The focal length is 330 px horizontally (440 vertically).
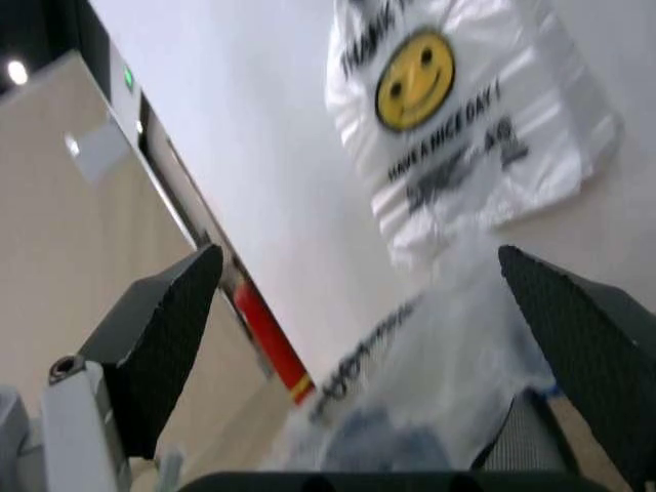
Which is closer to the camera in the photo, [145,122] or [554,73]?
[554,73]

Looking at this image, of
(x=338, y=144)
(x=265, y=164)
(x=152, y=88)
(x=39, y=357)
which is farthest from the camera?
(x=39, y=357)

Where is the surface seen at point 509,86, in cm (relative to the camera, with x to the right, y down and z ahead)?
(21.2, -14.0, 37.9)

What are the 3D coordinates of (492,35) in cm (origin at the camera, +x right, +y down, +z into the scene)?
(18.8, -18.0, 37.1)

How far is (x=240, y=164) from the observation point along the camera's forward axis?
0.87 meters

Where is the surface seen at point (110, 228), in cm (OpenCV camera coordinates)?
(-122.9, -8.9, 188.3)

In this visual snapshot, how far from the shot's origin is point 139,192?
78.50 inches

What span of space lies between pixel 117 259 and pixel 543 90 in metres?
2.09

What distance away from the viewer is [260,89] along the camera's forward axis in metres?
0.71

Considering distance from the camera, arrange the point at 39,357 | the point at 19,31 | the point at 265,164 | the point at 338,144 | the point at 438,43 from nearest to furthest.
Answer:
the point at 438,43
the point at 338,144
the point at 265,164
the point at 39,357
the point at 19,31

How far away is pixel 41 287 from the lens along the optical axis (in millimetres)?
1698

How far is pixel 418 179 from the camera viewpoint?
1.685 ft

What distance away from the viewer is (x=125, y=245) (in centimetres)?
191.1

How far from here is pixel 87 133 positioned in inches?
74.95

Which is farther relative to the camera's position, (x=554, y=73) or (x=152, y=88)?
(x=152, y=88)

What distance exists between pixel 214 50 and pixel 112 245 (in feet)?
4.97

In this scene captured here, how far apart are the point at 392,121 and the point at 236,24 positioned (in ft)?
1.26

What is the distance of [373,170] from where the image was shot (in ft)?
1.83

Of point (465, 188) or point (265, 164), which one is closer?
point (465, 188)

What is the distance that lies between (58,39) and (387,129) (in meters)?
4.69

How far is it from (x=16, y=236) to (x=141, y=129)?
8.860 feet

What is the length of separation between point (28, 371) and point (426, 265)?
2.01 meters

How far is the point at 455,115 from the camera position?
448 millimetres
